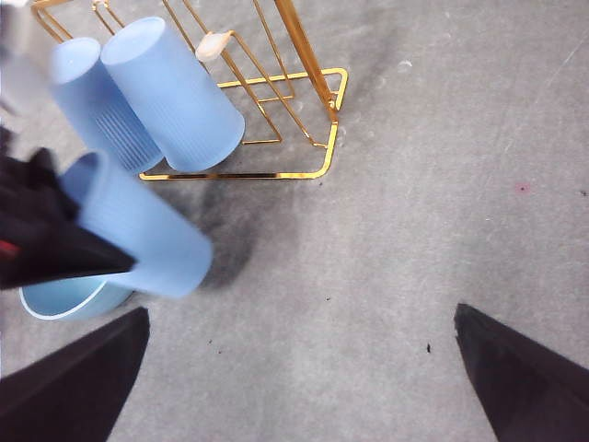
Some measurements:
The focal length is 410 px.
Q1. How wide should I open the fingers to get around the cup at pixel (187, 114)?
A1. Roughly 66 mm.

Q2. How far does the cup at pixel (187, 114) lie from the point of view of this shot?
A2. About 335 mm.

